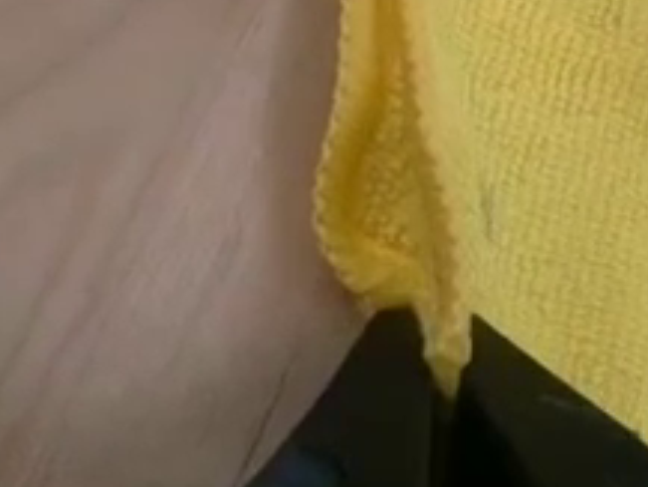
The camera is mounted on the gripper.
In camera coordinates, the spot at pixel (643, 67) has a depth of 0.136 m.
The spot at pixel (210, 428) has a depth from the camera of 0.104 m.
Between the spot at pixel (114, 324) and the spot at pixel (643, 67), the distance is 0.082 m.
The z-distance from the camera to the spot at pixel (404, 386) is 0.088 m.
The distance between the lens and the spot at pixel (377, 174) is 0.115 m.
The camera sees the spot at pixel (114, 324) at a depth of 0.101 m.
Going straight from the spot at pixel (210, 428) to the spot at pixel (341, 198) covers 0.030 m.
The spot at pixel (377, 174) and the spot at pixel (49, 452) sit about 0.048 m from each other.
